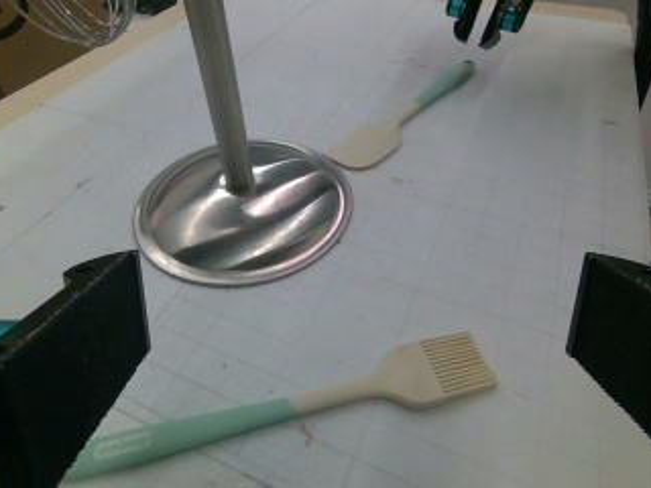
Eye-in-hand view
Q1. Measured from the camera, is the brush at (289,407) farther than point (171,179)?
A1. no

Q2. The brush at (289,407) is how far from point (529,47)?
A2. 458 millimeters

Q3. Can you tell if point (51,188) is closer to the camera than point (529,47)?
A3. yes

